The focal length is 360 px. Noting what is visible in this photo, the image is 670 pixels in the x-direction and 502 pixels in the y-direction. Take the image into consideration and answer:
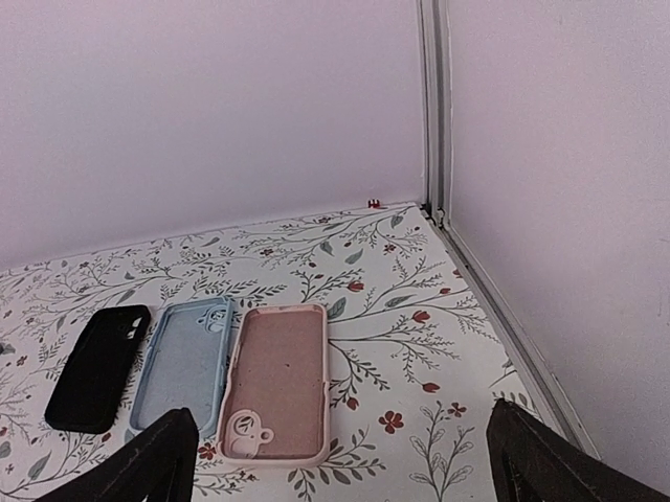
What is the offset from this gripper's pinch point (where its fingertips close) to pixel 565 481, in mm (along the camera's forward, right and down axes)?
(-41, 46, -4)

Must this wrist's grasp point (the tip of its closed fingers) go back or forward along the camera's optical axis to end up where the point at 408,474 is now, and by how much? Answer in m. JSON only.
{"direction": "forward", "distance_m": 0.090}

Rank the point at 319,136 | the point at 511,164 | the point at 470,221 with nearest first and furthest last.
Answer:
1. the point at 511,164
2. the point at 470,221
3. the point at 319,136

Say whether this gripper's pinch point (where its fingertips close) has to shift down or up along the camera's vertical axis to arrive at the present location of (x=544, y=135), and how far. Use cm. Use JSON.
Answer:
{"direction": "up", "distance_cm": 14.2}

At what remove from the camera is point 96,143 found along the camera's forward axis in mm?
416

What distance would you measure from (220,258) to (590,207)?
0.382 m

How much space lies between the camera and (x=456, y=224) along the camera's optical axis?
469 millimetres

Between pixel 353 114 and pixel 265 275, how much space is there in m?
0.238

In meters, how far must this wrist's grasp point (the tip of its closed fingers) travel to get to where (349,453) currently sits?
0.133

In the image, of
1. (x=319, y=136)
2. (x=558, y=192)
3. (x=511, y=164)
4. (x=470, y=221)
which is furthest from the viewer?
(x=319, y=136)

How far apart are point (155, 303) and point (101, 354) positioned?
0.086 meters

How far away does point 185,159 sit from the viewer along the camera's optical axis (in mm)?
449

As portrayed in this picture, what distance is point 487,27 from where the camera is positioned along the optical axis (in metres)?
0.280

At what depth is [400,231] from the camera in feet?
1.381

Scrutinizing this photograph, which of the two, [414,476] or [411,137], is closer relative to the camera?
[414,476]

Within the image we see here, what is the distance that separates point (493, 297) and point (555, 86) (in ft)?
0.652

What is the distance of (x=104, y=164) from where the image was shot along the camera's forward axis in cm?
43.3

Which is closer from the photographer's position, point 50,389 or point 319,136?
point 50,389

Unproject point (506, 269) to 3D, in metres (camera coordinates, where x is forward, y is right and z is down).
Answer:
(0.338, 0.174, 0.021)

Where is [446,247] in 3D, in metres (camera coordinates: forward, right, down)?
(0.409, 0.130, -0.002)

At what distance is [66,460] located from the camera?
7.44 inches

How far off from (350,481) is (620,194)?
0.240m

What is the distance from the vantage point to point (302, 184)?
49.0cm

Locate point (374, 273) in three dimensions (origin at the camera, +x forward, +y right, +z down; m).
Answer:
(0.358, 0.038, 0.025)

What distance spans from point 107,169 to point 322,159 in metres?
0.318

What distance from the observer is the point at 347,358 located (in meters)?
0.269

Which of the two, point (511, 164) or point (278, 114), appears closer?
point (511, 164)
